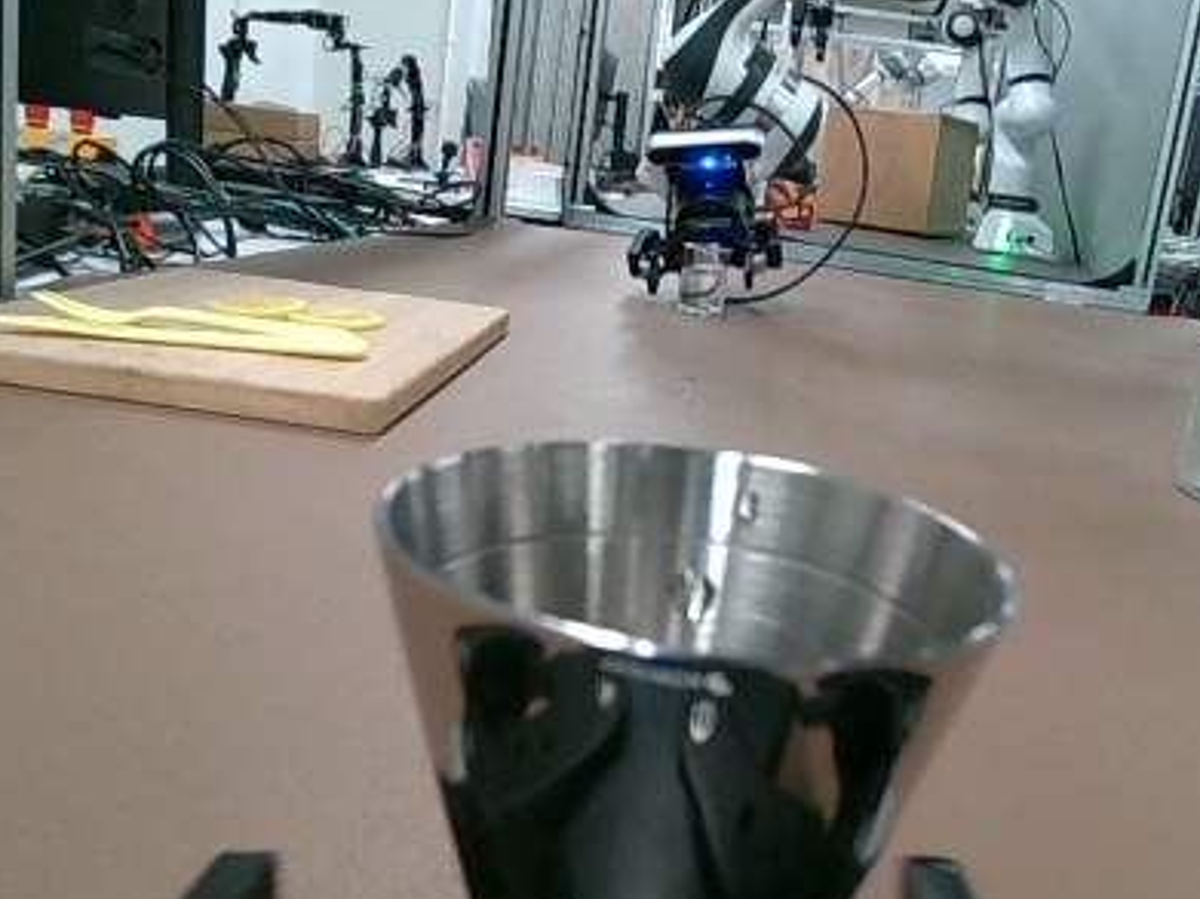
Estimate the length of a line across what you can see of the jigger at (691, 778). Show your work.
Actual size ~ 3.5 cm
Endpoints: (451, 839), (954, 713)
Size in pixels = sqrt((954 - 451)**2 + (839 - 713)**2) = 519 px
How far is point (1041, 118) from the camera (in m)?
2.920
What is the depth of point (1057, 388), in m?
0.952
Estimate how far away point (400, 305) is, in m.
0.801
